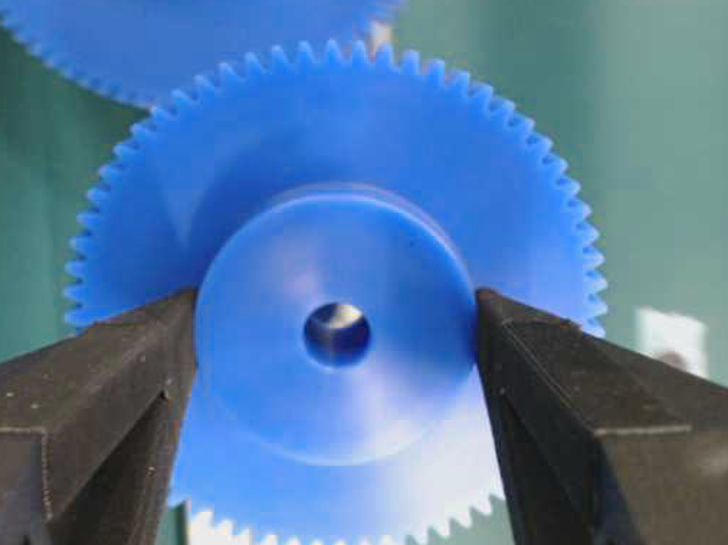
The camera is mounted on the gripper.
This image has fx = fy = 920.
Estimate how far from the lens the small gear at (348, 153) is.
Answer:
0.163 m
Compare the depth of pixel (12, 263) and pixel (59, 377); which is closer to the camera?
Answer:
pixel (59, 377)
Find which of pixel (367, 413) and pixel (630, 519) lies farther from the camera.
Answer:
pixel (367, 413)
At what distance from the camera does pixel (374, 98) appear?
Answer:
0.160 m
What's the distance from my viewpoint to pixel (264, 338)?
Answer:
0.156 m
